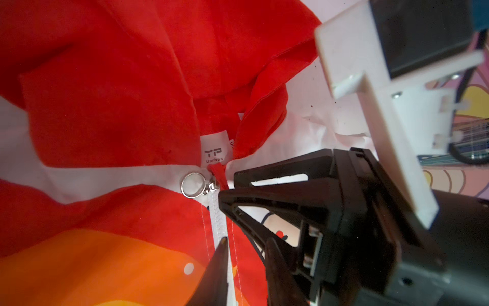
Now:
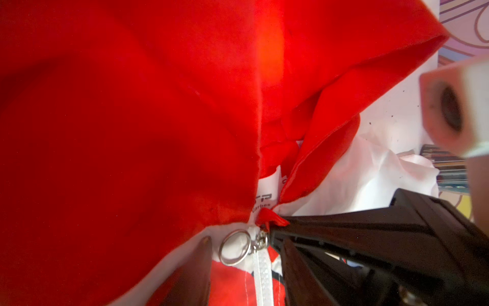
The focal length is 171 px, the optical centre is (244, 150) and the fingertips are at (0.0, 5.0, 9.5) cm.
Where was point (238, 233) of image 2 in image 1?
[195, 174]
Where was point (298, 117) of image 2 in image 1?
[239, 96]
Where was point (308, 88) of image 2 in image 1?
[244, 74]
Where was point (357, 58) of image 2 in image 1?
[275, 52]
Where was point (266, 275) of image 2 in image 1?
[219, 211]
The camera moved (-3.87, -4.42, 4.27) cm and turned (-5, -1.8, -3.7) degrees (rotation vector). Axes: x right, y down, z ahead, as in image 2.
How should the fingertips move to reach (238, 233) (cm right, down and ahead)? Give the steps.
Same point in image 1: (195, 174)
Lens distortion: small
Without the rotation = (195, 174) rotated by (5, 1.8, 3.7) degrees = (200, 156)
Parallax in y = 156 - 233 = -77 px
Pixels from centre = 156 - 150 = 6 px
Depth = (focal length * move down - pixels from centre * move ahead) / parallax = (171 * (-4.42) - 6 * 4.27) / (-77) = (-755.82 - 25.62) / (-77) = -781.44 / (-77) = 10.1 cm
Right of the camera ≈ -0.4 cm
Down from the camera ≈ 4.6 cm
Offset = (right, down, depth) - fingertips = (-0.4, 4.6, 10.1) - (0.0, 5.0, 9.5) = (-0.4, -0.4, 0.6) cm
Would closing now pinch that exact spot? maybe
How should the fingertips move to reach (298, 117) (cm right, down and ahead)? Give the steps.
Same point in image 1: (239, 96)
Lens distortion: small
Without the rotation = (239, 96) rotated by (5, 1.8, 3.7) degrees = (248, 79)
Parallax in x = 248 - 298 = -50 px
Pixels from centre = 248 - 244 = 4 px
Depth = (focal length * move right - pixels from centre * move ahead) / parallax = (171 * (-3.87) - 4 * 4.27) / (-50) = (-661.77 - 17.08) / (-50) = -678.85 / (-50) = 13.6 cm
Right of the camera = (x - centre x) * depth / focal length = (298 - 244) * 13.6 / 171 = 4.3 cm
Down from the camera = (y - centre y) * depth / focal length = (117 - 150) * 13.6 / 171 = -2.6 cm
Offset = (right, down, depth) - fingertips = (4.3, -2.6, 13.6) - (0.0, 5.0, 9.5) = (4.3, -7.6, 4.1) cm
Would closing now pinch that exact spot? no
